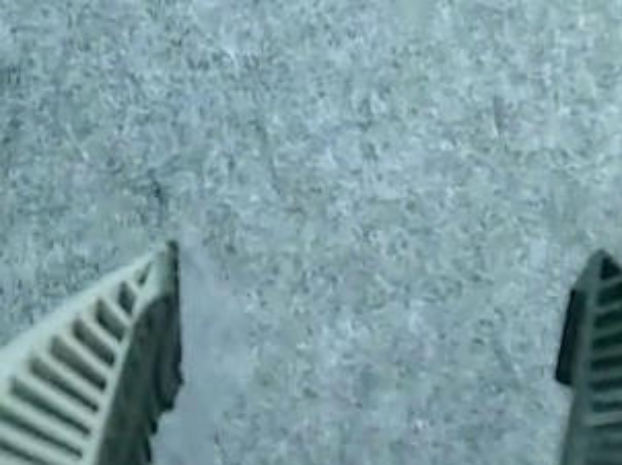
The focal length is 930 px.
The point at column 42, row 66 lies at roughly 7.6 inches from the camera.
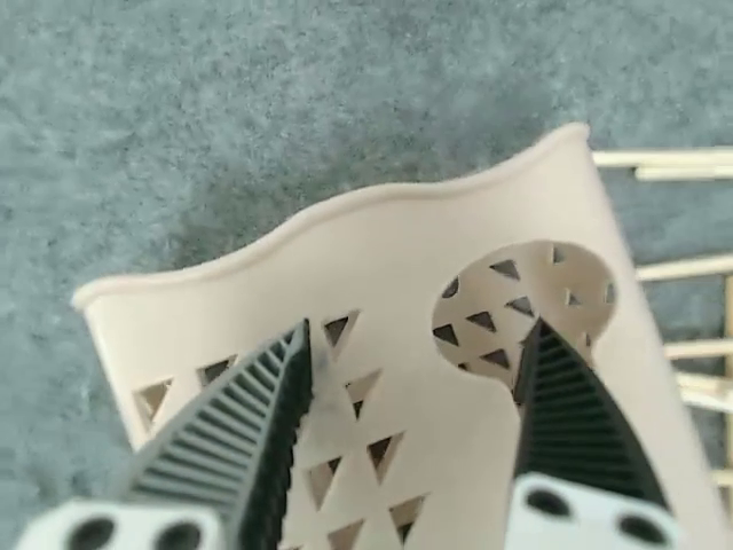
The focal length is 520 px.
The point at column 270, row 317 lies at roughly 5.8 inches from the camera.
